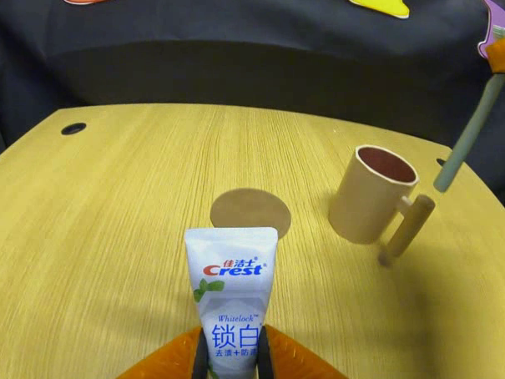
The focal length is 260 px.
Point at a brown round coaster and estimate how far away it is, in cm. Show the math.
Location: (249, 207)
Edges: (213, 204), (289, 216)
Apparent span = sqrt((289 - 213)**2 + (216 - 204)**2) = 77 px
True span ~ 8.2 cm
Distance = focal length * true span / apparent span = 260 * 8.2 / 77 = 27.7 cm
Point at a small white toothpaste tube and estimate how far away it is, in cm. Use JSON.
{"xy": [229, 253], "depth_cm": 11.0}
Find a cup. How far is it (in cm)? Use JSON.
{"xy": [378, 182], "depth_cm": 20.5}
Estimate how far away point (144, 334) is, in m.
0.170
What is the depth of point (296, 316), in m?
0.194
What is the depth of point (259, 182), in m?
0.313
